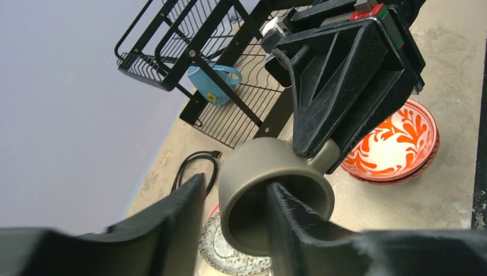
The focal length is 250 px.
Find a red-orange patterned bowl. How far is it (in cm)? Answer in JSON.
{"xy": [389, 154], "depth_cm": 32.5}
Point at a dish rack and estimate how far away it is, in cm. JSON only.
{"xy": [230, 27], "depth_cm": 80.3}
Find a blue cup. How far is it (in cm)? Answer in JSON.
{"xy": [213, 94], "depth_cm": 58.5}
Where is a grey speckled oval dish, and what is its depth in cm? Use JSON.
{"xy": [228, 261], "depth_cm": 40.0}
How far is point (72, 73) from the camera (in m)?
0.593
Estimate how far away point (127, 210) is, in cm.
69.4
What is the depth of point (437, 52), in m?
0.381
